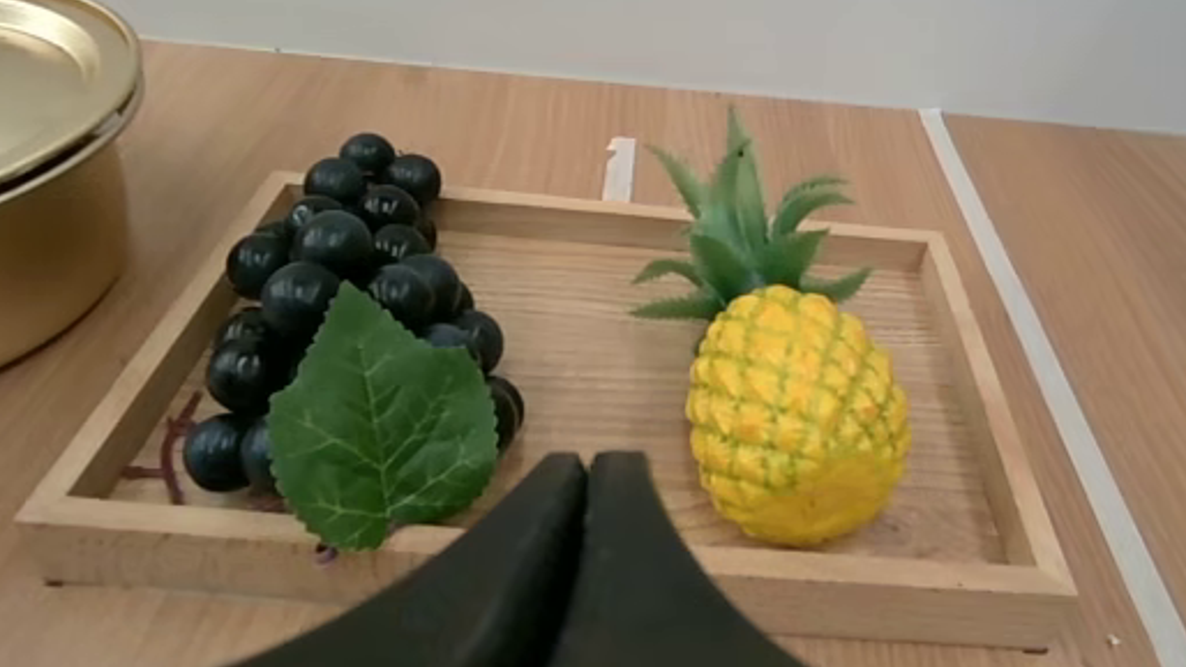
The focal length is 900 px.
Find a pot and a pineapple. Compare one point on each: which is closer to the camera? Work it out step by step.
Pot: pixel (47, 63), depth ≈ 30.2 cm
Pineapple: pixel (799, 435), depth ≈ 21.4 cm
Comparison: 21.4 < 30.2
Closer: pineapple
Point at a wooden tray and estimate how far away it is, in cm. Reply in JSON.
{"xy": [958, 561], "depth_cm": 24.8}
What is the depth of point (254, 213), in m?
0.319
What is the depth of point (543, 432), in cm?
27.0
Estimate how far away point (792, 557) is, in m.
0.226
